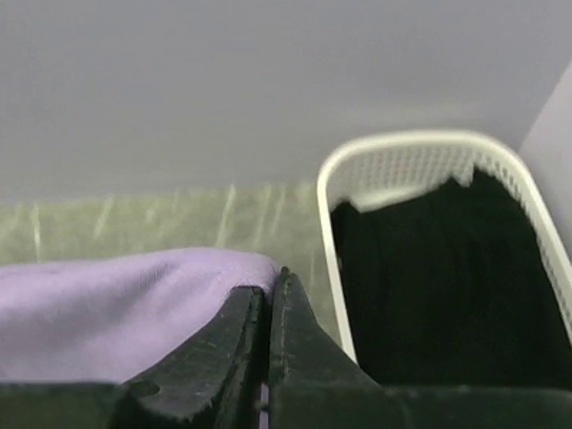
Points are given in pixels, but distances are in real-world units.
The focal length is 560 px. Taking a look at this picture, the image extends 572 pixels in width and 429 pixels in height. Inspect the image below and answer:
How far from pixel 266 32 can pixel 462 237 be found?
0.313m

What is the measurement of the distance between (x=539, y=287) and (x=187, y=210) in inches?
15.99

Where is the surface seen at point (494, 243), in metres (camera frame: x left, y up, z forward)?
(-0.230, -0.032, 0.616)

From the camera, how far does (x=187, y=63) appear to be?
53.8cm

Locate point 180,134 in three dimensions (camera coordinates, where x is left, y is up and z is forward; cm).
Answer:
(11.6, 8.8, 61.9)

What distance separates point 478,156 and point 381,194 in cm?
12.1

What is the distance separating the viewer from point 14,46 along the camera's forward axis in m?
0.501

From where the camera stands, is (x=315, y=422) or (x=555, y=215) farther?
(x=555, y=215)

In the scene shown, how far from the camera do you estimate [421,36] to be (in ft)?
1.765

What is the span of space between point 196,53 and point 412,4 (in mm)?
204

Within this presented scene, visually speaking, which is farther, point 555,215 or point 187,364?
point 555,215

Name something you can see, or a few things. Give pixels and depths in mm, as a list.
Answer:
- white perforated plastic basket [392,153]: 649 mm

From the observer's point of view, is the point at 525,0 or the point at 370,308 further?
the point at 370,308

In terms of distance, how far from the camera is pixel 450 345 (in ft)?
1.886

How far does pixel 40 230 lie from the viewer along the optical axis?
26.28 inches

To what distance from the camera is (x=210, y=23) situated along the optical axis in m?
0.502

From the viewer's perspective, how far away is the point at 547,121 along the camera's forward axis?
636 mm

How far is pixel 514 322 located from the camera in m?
0.577
